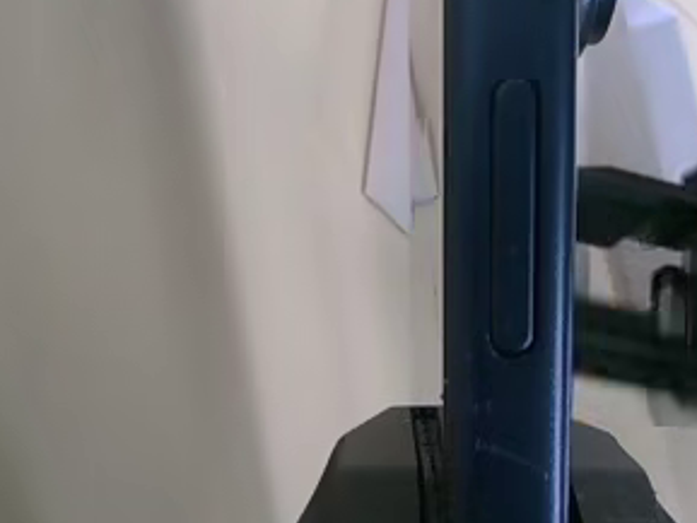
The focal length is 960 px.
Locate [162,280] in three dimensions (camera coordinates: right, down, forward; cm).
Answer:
(-3.3, 0.4, 17.2)

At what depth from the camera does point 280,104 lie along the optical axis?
8.46 inches

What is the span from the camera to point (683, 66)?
516mm

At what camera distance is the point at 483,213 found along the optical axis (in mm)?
66

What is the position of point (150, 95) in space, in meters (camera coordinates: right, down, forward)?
(-0.037, -0.031, 0.181)

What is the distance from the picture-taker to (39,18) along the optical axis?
0.16 m

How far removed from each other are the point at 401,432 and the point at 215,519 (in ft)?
0.31

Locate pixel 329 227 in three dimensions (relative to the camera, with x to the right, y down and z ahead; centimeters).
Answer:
(-0.4, -0.7, 22.0)

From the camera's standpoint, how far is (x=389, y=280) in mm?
237

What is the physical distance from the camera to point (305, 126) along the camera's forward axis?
220mm

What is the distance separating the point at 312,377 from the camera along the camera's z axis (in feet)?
0.67

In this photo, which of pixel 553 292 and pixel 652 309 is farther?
pixel 652 309

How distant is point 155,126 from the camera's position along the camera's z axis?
180 mm

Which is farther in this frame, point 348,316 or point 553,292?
point 348,316

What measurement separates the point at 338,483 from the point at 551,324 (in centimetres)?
2.3

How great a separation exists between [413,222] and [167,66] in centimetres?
8.7

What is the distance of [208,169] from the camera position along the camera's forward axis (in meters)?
0.19

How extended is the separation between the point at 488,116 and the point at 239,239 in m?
0.13

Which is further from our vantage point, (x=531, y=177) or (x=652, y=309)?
(x=652, y=309)

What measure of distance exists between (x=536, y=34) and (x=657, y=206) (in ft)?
0.66
